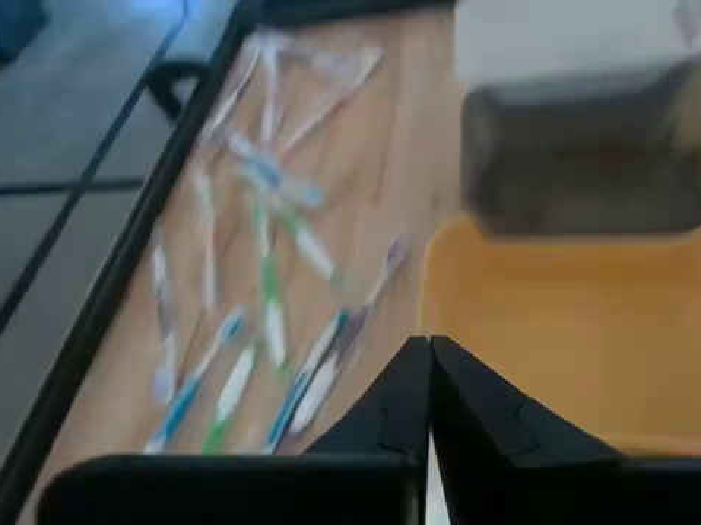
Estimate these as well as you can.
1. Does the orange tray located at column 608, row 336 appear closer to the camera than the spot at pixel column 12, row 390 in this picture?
Yep
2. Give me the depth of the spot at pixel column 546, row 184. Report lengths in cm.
About 41.2 centimetres
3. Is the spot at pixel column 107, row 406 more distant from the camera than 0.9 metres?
Nope
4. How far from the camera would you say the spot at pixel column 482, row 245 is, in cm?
About 33.7 centimetres
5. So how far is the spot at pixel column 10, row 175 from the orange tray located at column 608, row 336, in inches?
About 112.8 inches
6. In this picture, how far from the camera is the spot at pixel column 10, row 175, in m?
About 2.461 metres
